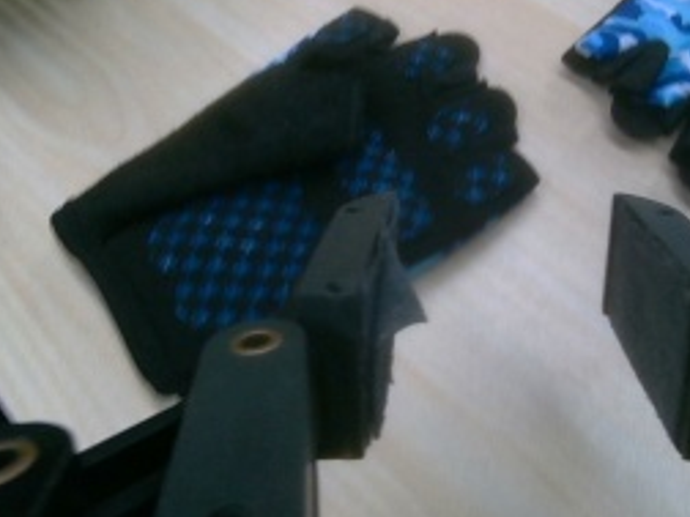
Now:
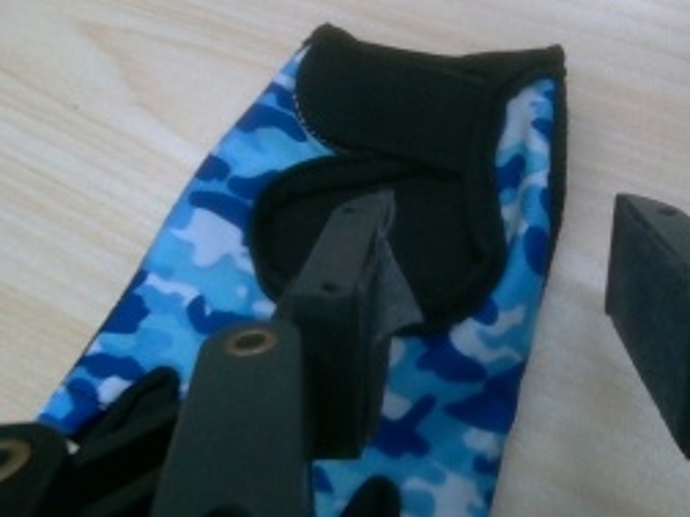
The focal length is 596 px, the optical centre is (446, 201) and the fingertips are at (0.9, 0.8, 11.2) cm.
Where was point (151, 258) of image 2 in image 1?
out of view
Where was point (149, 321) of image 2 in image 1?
[645, 17]
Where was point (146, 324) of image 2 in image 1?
[644, 18]
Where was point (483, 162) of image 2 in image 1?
out of view
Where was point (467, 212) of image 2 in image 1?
out of view
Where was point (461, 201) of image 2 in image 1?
out of view
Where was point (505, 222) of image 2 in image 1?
out of view
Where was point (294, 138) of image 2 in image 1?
out of view
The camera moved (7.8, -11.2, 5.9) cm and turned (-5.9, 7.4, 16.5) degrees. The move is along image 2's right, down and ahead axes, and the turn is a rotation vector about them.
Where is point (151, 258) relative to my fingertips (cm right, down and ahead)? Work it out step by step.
In image 1: out of view, so can't triangulate
Depth by eye ~ 12.7 cm
Right of the camera = (x - centre x) * depth / focal length = (151 - 446) * 12.7 / 596 = -6.3 cm
Down from the camera = (y - centre y) * depth / focal length = (258 - 201) * 12.7 / 596 = 1.2 cm
Offset = (right, down, depth) - fingertips = (-6.3, 1.2, 12.7) - (0.9, 0.8, 11.2) = (-7.2, 0.4, 1.5) cm
Between the fingers? no
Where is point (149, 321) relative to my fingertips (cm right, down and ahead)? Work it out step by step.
In image 1: (645, 17)
Lens distortion: small
Corrected for the turn = (645, 17) rotated by (5.9, -7.4, -16.5) degrees = (501, -85)
Shift in y = -85 - 321 = -406 px
Pixels from centre = -85 - 201 = -286 px
Depth = (focal length * move down - pixels from centre * move ahead) / shift = (596 * (-11.2) - (-286) * 5.9) / (-406) = (-6675.2 - (-1687.4)) / (-406) = -4987.8 / (-406) = 12.3 cm
Right of the camera = (x - centre x) * depth / focal length = (149 - 446) * 12.3 / 596 = -6.1 cm
Down from the camera = (y - centre y) * depth / focal length = (321 - 201) * 12.3 / 596 = 2.5 cm
Offset = (right, down, depth) - fingertips = (-6.1, 2.5, 12.3) - (0.9, 0.8, 11.2) = (-7.0, 1.7, 1.1) cm
Between the fingers? no
